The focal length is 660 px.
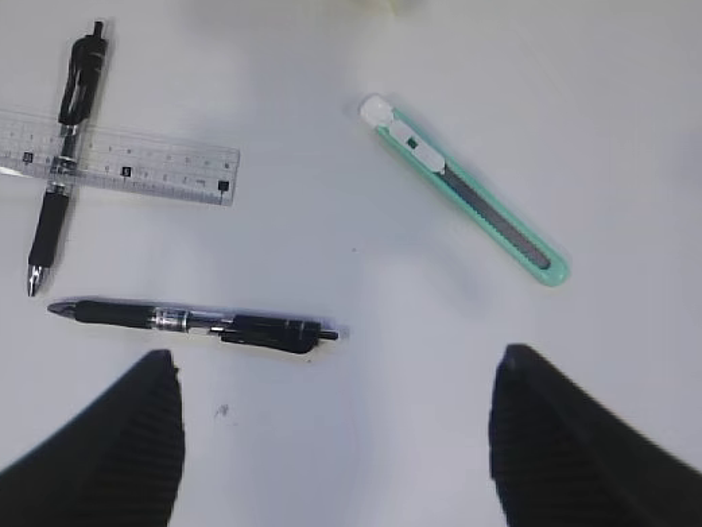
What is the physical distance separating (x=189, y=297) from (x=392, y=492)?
0.14 m

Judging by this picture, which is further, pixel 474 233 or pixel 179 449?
pixel 474 233

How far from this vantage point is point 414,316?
12.90 inches

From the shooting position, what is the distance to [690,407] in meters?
0.32

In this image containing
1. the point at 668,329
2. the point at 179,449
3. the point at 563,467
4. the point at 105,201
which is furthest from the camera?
the point at 105,201

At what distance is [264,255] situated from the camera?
13.20 inches

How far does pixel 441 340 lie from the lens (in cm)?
32.6

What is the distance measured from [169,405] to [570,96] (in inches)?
10.93

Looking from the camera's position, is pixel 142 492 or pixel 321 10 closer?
pixel 142 492

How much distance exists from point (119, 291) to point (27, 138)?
0.10 meters

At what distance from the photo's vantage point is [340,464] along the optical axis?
0.33 m

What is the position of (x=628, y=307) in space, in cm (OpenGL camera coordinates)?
(13.2, -2.1, -32.0)

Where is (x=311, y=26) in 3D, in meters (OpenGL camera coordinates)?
(-0.020, 0.124, -0.339)

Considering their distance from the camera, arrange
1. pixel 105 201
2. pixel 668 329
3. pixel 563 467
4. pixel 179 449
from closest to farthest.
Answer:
pixel 563 467
pixel 179 449
pixel 668 329
pixel 105 201

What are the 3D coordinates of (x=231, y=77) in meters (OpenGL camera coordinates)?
(-0.063, 0.097, -0.341)

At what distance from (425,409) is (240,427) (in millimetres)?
91

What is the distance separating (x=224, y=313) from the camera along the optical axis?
33.5 cm

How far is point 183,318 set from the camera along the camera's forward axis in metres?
0.33

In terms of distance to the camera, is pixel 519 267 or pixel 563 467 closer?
pixel 563 467

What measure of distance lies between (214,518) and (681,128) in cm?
29.5

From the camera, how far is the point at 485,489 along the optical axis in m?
0.32

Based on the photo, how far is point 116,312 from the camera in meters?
0.33

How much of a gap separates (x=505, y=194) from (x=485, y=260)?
3.4 cm
